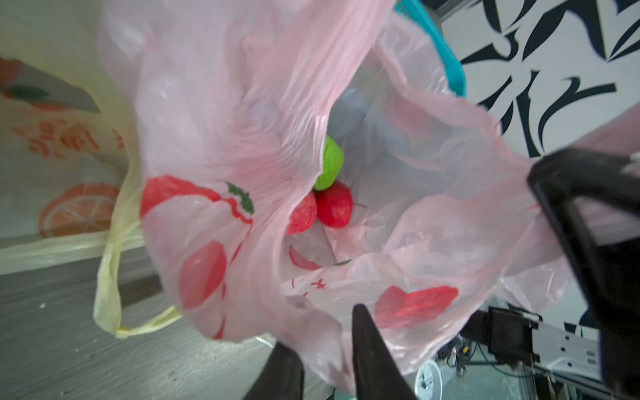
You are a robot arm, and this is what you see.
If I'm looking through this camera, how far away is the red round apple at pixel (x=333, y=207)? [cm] The camera is 26.0 centimeters from the red round apple at pixel (x=333, y=207).
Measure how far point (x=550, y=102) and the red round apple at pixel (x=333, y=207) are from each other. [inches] About 27.2 inches.
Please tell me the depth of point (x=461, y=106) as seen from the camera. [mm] Looks like 170 millimeters.
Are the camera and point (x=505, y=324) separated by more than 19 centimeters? yes
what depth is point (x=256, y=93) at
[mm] It's about 115 millimeters away.
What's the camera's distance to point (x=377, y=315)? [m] Looks like 0.149 meters.
